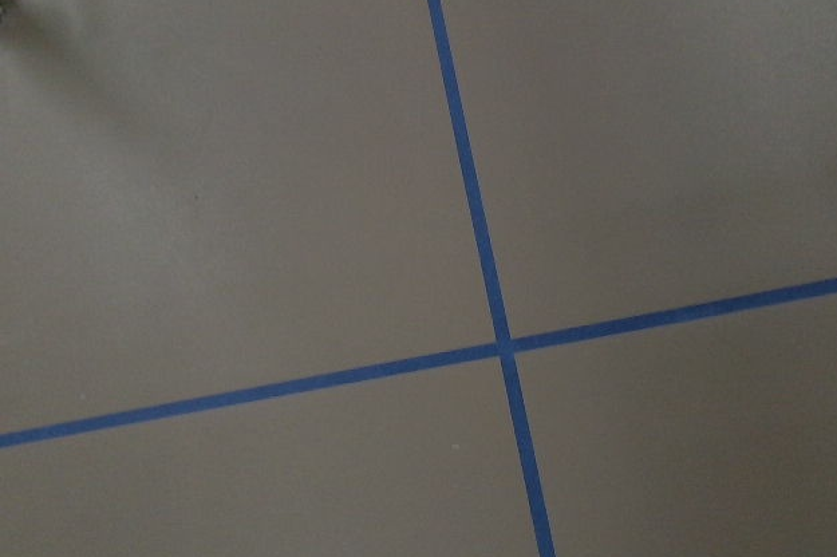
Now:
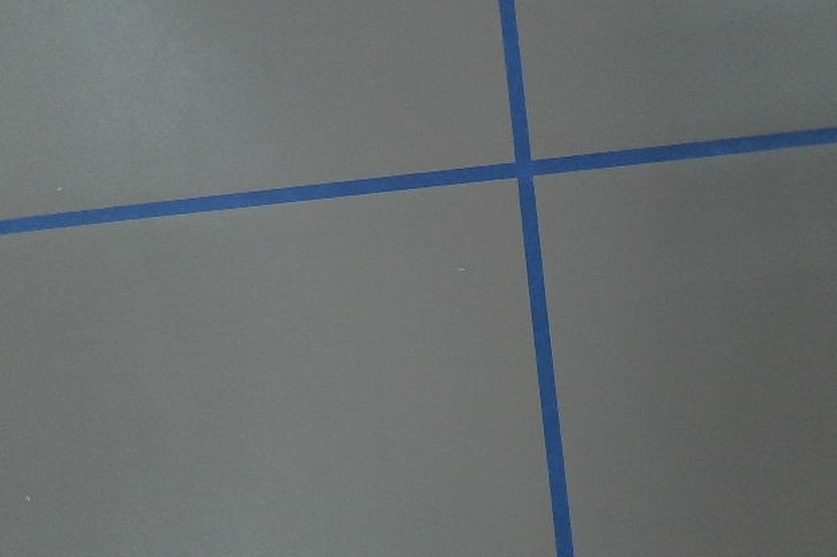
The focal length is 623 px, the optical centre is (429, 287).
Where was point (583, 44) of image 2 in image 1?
[548, 228]
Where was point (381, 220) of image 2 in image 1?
[376, 405]
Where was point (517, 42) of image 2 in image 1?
[488, 230]
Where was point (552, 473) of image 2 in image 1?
out of view
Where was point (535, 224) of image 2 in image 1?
[519, 399]
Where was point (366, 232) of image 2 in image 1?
[364, 418]
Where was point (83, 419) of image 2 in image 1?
out of view
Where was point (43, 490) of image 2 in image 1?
out of view
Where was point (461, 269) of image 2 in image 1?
[454, 448]
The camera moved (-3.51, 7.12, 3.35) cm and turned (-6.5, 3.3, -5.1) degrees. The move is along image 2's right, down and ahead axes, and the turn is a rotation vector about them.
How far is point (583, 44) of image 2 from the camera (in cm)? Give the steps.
Match in image 1: (548, 228)
Lens distortion: small
With the camera's turn undone = (548, 228) rotated by (6.5, -3.3, 5.1) degrees = (521, 166)
Disparity in y = 166 - 44 = 122 px
Pixels from centre = 166 - 287 = -121 px
Depth = (focal length * move down - pixels from centre * move ahead) / disparity = (623 * 7.12 - (-121) * 3.35) / 122 = (4435.76 - (-405.35)) / 122 = 4841.11 / 122 = 39.7 cm
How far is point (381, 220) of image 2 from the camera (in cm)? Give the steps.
Match in image 1: (376, 405)
Lens distortion: small
With the camera's turn undone = (376, 405) rotated by (6.5, -3.3, 5.1) degrees = (334, 327)
Disparity in y = 327 - 220 = 107 px
Pixels from centre = 327 - 287 = 40 px
Depth = (focal length * move down - pixels from centre * move ahead) / disparity = (623 * 7.12 - 40 * 3.35) / 107 = (4435.76 - 134) / 107 = 4301.76 / 107 = 40.2 cm
